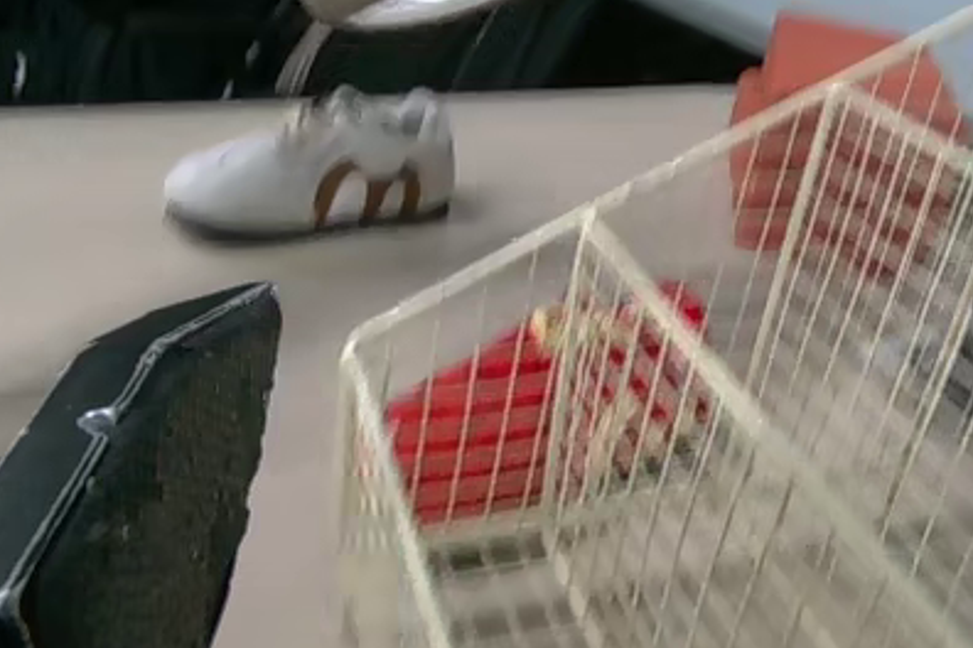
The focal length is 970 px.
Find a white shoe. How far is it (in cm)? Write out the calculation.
Pixel: (350, 163)
Opposite edges: (167, 180), (453, 146)
Size in pixels = sqrt((453 - 167)^2 + (180 - 146)^2) = 288 px
Physical size: about 14.6 cm
Depth = focal length * physical size / size in pixels = 970 * 14.6 / 288 = 49.2 cm
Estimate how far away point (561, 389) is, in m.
0.274
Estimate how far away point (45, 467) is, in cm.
6.3
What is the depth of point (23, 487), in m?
0.062
